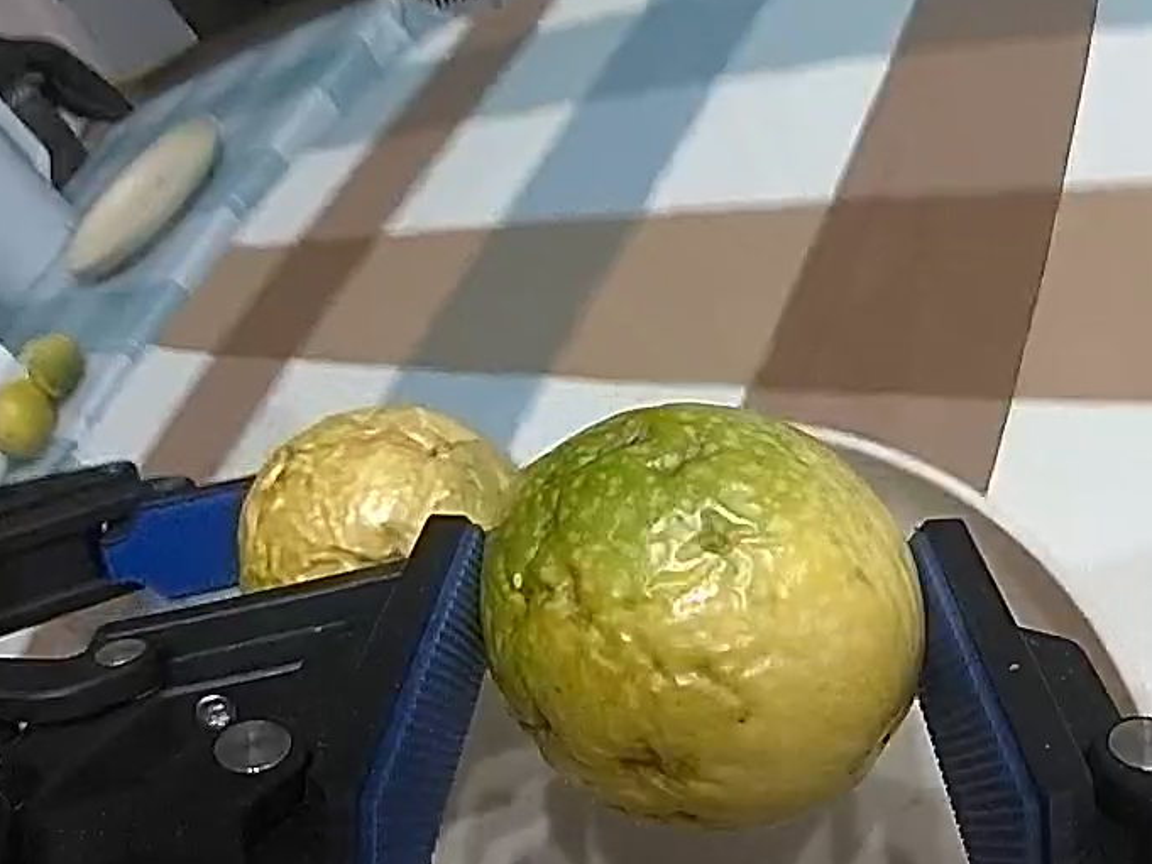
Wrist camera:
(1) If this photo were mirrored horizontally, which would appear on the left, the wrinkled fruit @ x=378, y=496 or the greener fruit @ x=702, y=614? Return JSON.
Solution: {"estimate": "the greener fruit"}
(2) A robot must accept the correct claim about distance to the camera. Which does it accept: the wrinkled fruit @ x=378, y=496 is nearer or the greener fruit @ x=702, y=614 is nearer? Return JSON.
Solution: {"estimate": "the greener fruit is nearer"}
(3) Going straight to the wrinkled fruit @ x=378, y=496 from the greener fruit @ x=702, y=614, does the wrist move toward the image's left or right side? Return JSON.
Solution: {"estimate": "left"}
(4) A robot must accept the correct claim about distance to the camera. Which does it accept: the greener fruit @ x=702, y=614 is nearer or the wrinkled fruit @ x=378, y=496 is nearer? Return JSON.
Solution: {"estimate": "the greener fruit is nearer"}
